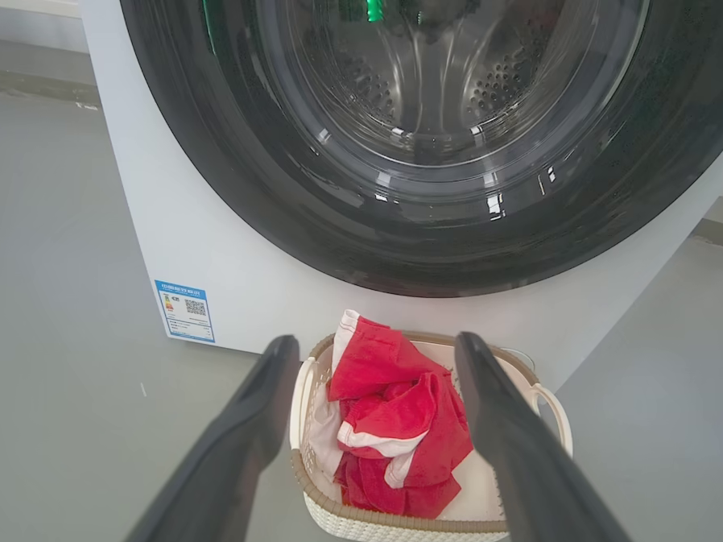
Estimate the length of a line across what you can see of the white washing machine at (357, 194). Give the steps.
Actual span ≈ 58.7 cm
Edges: (126, 194), (718, 194)
Span in the image = 718 - 126 = 592 px
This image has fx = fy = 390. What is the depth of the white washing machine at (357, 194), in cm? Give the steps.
Distance from the camera = focal length × actual span / span in the image = 390 × 58.7 / 592 = 38.7 cm
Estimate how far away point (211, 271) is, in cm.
47.7
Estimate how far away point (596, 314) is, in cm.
46.1
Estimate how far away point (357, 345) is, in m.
0.400
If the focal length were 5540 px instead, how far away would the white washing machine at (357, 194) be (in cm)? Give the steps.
Distance from the camera = focal length × actual span / span in the image = 5540 × 58.7 / 592 = 549.3 cm
